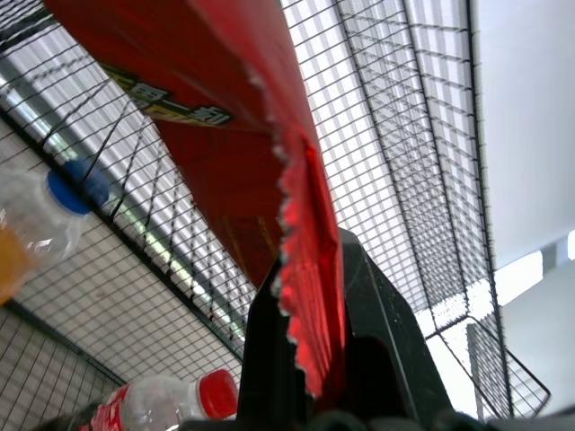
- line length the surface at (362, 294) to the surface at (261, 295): 2 centimetres
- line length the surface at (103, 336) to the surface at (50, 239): 22 centimetres
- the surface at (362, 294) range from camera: 7 centimetres
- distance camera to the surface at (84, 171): 19 centimetres
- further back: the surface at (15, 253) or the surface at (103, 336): the surface at (103, 336)
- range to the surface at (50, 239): 20 centimetres
